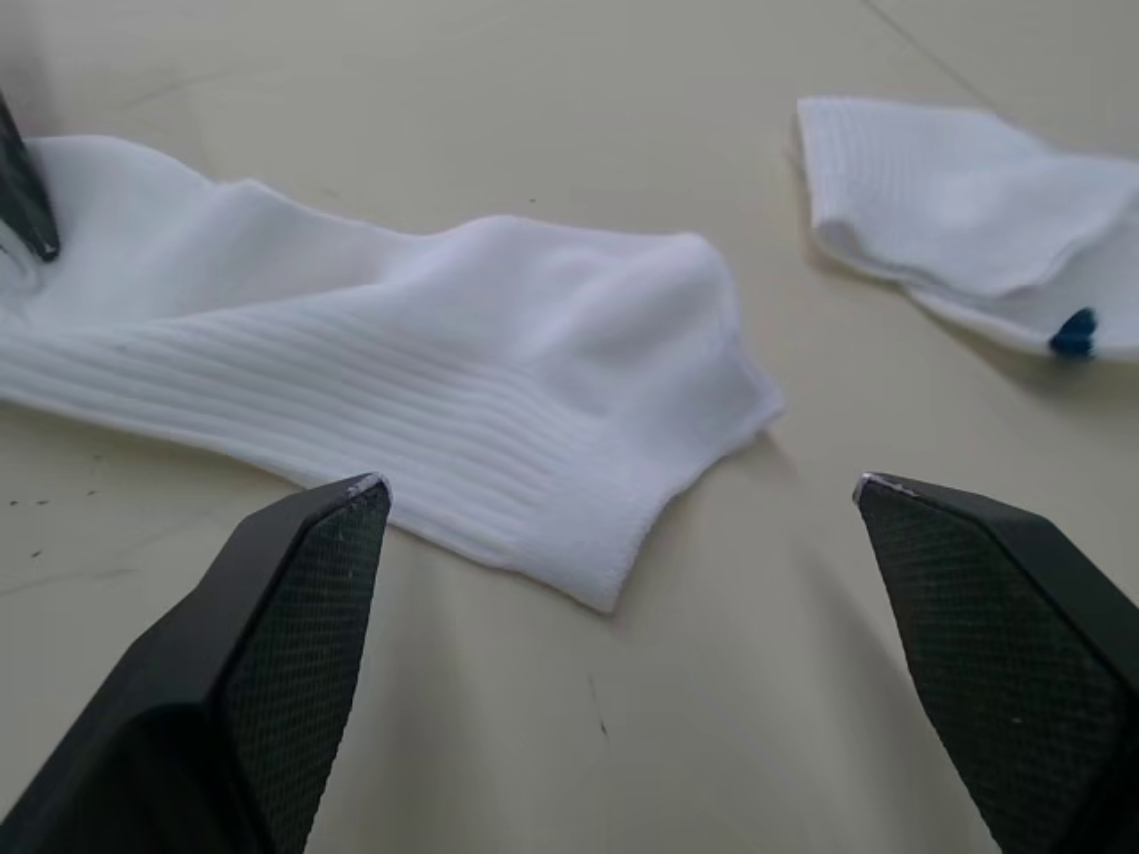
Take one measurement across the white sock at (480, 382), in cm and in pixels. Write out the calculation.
Physical span ≈ 15.9 cm
Edge pixels: (40, 277), (741, 445)
Span in the image = √((741 − 40)² + (445 − 277)²) = 721 px
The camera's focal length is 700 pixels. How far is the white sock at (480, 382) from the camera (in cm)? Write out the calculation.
Depth = focal length × physical span / span in the image = 700 × 15.9 / 721 = 15.4 cm
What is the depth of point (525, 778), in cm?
10.7
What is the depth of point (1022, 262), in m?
0.20
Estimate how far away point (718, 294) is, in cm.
16.4
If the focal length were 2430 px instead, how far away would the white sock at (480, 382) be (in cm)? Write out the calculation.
Depth = focal length × physical span / span in the image = 2430 × 15.9 / 721 = 53.6 cm
